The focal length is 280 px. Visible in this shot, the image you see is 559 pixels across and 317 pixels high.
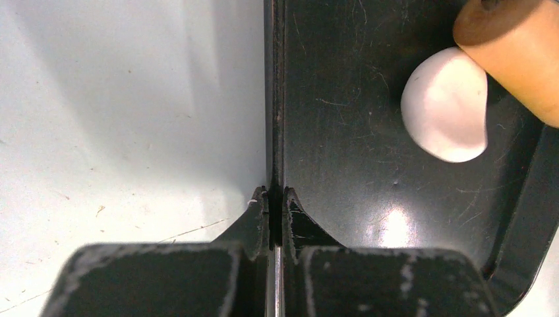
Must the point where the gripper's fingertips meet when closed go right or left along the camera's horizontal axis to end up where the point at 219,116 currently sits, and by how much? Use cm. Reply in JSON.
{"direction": "left", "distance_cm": 2.7}

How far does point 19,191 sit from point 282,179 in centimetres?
10.8

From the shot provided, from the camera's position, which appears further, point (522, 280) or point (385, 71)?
point (522, 280)

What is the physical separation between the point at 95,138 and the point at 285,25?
92 millimetres

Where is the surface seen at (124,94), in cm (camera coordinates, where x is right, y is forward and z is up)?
(-6.3, 11.3, 2.6)

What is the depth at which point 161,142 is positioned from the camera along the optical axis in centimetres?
12.4

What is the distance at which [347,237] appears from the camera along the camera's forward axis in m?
0.176

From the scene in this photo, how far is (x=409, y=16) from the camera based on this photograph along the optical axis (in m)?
0.139

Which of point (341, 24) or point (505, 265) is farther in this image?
point (505, 265)

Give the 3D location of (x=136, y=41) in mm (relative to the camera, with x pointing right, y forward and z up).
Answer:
(-56, 109, 45)

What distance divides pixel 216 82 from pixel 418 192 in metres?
0.142

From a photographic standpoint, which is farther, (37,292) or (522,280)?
(522,280)

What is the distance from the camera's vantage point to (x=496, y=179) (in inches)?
8.09

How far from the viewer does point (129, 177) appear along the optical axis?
12.5 centimetres

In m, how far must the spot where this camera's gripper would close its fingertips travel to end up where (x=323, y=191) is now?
0.027

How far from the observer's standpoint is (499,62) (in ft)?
0.418

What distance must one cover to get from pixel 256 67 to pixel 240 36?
1.4 cm

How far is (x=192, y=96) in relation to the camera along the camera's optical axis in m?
0.122

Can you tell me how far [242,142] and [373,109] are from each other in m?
0.071

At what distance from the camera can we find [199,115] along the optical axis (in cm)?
12.6

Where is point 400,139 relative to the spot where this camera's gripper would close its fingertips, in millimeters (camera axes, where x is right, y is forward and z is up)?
(70, 14, 30)

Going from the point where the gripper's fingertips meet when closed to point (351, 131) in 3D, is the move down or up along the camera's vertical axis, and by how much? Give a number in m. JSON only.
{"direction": "up", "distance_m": 0.033}

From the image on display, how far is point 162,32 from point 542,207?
28.3 cm

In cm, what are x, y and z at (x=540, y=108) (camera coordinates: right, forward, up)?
(13.2, 14.3, 2.6)

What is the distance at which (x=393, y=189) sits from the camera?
0.574 feet
